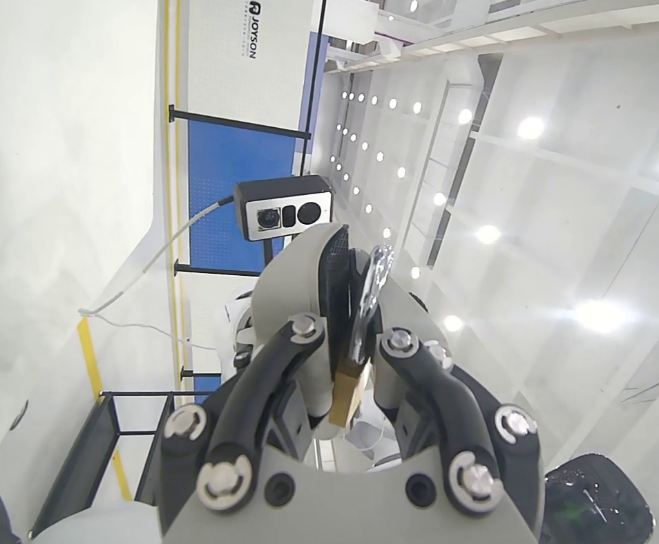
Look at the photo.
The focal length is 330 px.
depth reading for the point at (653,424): 2.83 m
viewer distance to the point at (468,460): 0.06 m
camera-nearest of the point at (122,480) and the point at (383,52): the point at (122,480)
